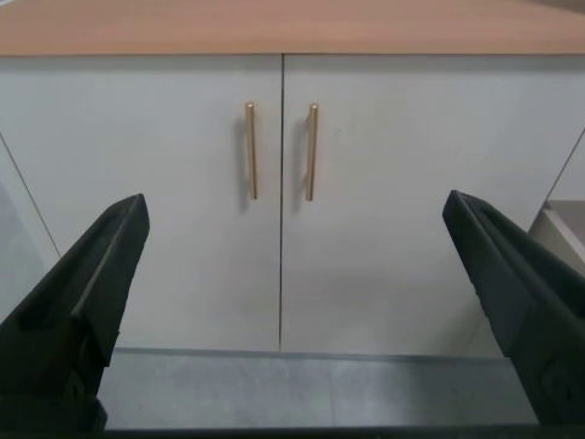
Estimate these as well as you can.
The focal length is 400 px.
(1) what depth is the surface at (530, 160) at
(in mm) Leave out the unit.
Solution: 532
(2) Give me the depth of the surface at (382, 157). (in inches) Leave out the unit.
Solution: 20.7
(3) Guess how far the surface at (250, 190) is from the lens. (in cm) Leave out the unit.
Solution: 53.1
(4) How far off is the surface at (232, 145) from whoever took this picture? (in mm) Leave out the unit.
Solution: 511
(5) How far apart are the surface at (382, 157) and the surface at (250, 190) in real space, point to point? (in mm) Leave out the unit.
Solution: 178
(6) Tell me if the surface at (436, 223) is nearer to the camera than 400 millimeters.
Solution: no
